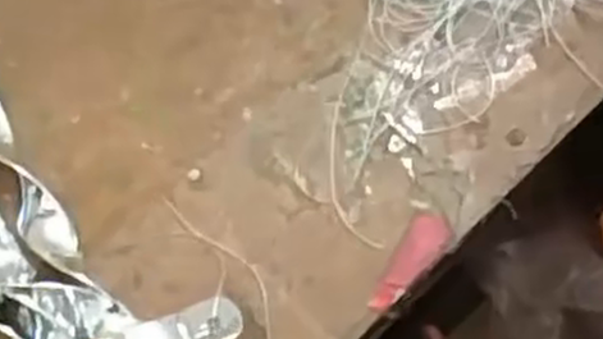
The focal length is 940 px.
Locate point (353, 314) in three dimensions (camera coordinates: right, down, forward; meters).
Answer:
(0.022, 0.060, 0.401)

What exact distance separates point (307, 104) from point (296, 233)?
0.07 metres

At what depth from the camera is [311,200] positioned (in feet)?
1.40

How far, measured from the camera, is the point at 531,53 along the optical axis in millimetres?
455

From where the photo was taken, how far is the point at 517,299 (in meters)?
0.95

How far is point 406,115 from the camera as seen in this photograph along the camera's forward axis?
44.3 centimetres

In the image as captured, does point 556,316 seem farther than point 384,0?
Yes

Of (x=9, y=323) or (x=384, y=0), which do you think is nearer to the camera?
(x=9, y=323)

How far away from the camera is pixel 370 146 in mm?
437

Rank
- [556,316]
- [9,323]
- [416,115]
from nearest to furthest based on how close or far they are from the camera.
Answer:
[9,323]
[416,115]
[556,316]

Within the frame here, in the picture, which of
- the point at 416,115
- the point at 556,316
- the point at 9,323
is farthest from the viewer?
the point at 556,316

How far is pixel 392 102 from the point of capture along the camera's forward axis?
448 millimetres

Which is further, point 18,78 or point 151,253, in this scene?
point 18,78

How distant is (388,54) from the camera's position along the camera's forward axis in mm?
462

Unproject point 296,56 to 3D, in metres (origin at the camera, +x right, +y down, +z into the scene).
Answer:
(-0.002, -0.056, 0.468)

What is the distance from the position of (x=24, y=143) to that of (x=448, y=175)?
0.20 m

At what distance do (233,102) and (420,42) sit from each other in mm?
97

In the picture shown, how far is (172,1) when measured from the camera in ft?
1.62

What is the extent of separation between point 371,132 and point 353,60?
0.04 meters

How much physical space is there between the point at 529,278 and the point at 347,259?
0.59 m

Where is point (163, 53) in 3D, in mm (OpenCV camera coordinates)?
(-68, -58, 476)

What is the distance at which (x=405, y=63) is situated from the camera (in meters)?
0.46

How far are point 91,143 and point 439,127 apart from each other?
0.539 feet
